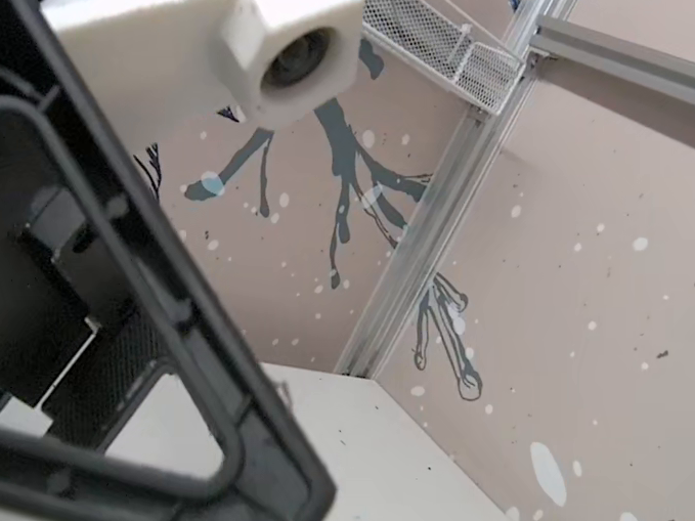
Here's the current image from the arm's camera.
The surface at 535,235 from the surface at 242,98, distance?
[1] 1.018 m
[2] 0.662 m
2
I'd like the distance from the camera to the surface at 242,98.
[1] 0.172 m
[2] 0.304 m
1
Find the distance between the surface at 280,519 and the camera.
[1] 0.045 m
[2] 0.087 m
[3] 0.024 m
2
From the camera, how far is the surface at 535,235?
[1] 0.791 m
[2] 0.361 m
1
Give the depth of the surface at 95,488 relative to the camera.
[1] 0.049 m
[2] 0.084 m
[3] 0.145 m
2
